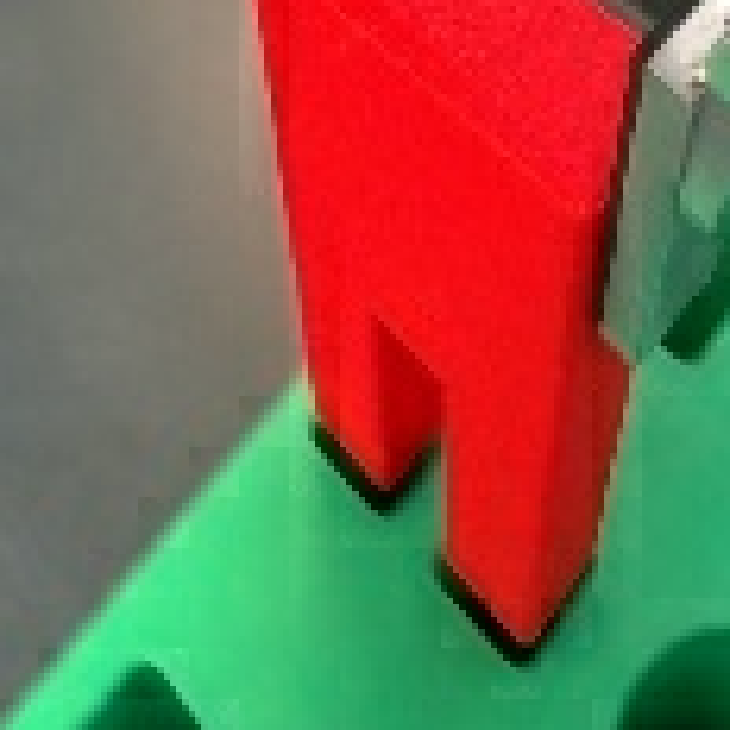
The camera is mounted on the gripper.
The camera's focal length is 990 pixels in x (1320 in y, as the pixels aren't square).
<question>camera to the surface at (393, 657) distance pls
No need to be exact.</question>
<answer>Around 21 centimetres.</answer>
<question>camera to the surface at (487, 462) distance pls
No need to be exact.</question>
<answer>Around 17 centimetres.</answer>
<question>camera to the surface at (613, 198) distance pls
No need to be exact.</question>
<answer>Around 12 centimetres.</answer>
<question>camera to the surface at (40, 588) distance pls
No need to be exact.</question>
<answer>Around 28 centimetres.</answer>
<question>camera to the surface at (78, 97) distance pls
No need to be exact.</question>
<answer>Around 35 centimetres.</answer>
